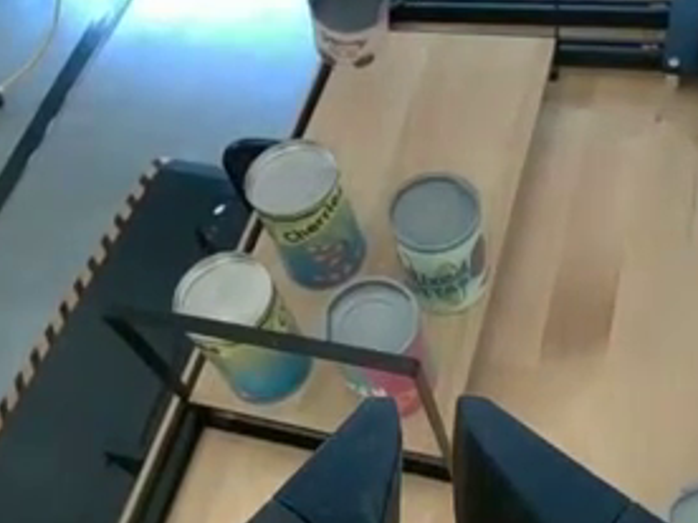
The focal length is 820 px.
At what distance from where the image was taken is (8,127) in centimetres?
225.0

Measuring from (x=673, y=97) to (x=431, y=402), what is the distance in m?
0.422

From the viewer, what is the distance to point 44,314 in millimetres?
1849

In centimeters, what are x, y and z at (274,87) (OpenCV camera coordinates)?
(-19.1, -44.5, 210.8)

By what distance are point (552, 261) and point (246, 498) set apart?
0.990ft

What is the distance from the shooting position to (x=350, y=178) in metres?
0.697

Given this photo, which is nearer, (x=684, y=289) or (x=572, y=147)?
(x=684, y=289)

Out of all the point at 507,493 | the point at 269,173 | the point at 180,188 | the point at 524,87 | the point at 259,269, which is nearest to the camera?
the point at 507,493

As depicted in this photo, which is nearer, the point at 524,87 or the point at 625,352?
the point at 625,352

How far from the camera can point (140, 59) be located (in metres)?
2.295

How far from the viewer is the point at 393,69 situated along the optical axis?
760 mm

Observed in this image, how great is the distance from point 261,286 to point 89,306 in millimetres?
1378

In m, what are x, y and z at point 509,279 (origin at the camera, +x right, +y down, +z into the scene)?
(0.128, 0.014, 0.657)

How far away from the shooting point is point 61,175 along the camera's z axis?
2.095m

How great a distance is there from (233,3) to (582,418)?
2016 millimetres

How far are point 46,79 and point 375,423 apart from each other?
2455 mm

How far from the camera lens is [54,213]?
2.022m

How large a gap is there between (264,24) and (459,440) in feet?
7.483

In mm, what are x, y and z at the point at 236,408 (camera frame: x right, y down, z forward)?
(-84, 109, 606)

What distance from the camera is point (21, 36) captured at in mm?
2475

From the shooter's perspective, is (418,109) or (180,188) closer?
(418,109)

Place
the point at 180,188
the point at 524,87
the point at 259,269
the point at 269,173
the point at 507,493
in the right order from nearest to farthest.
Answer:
the point at 507,493, the point at 259,269, the point at 269,173, the point at 524,87, the point at 180,188

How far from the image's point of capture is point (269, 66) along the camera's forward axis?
84.89 inches
